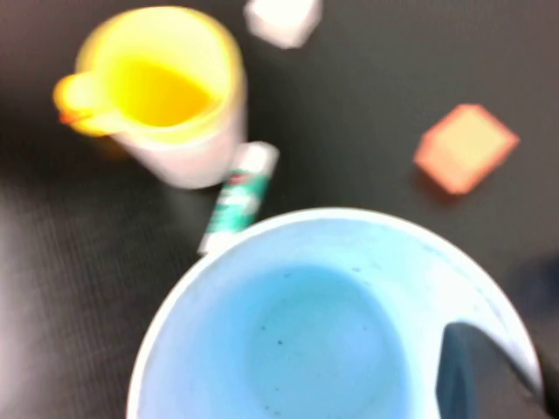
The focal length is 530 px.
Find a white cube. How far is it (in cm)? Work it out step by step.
Position in the image: (284, 22)
Edge pixels: (247, 24), (316, 24)
Apparent span = 316 - 247 = 69 px
Physical span ~ 5.7 cm
Distance = focal length * physical span / apparent span = 530 * 5.7 / 69 = 43.8 cm
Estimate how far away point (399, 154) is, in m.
0.400
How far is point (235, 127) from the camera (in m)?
0.341
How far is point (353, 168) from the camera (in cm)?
39.7
